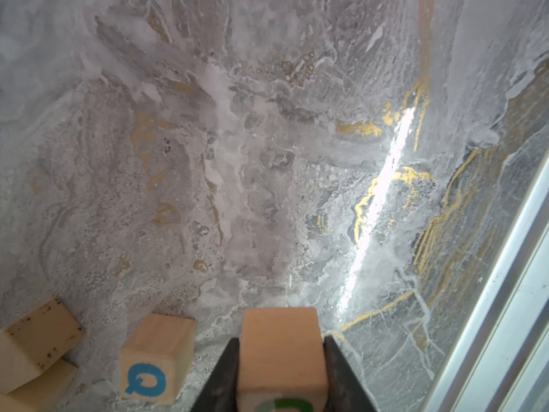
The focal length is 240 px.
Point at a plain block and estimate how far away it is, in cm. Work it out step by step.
Position in the image: (281, 371)
Edges: (238, 369), (325, 369)
Apparent size = 325 - 238 = 87 px
Physical size ~ 2.8 cm
Distance from the camera = focal length * physical size / apparent size = 240 * 2.8 / 87 = 7.7 cm
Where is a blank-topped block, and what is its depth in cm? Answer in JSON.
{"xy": [157, 353], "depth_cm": 12.6}
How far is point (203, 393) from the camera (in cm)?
6.7
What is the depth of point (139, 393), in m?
0.13
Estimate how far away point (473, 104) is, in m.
0.12
